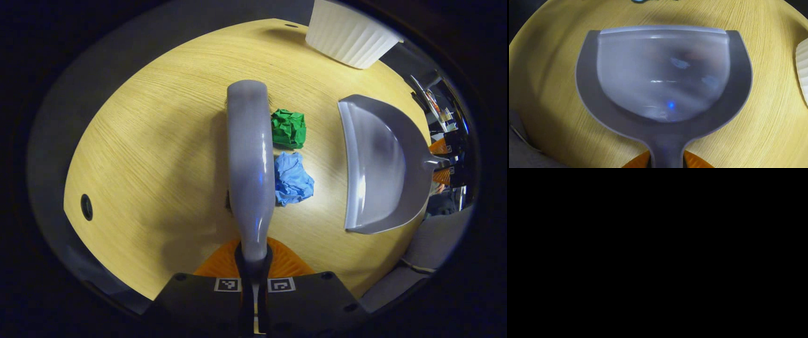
Operator: Let me know the depth of the dustpan near 663,72. (Unit: centimeters) Roughly is fine. Use a full sentence.
Robot: The distance between the lens and the dustpan near 663,72 is 16 cm.
Operator: What's the distance to the point at 775,76 from the camera position in centimeters? Roughly is fine. Use a full sentence.
Robot: From where the picture was taken, the point at 775,76 is about 18 cm away.
Operator: Who's farther from the camera here, the point at 689,48 or the point at 559,85? Use a full sentence.
Robot: Out of the point at 689,48 and the point at 559,85, the one further from the camera is the point at 559,85.
Operator: Which is closer: the point at 579,106, the point at 743,54? Use a full sentence.
Robot: From the camera's viewpoint, the closer of the point at 579,106 and the point at 743,54 is the point at 743,54.
Operator: How far off is the point at 676,39 from whoever took this picture in centimeters? Roughly is fine. Use a full sentence.
Robot: In camera coordinates, the point at 676,39 has a depth of 16 cm.
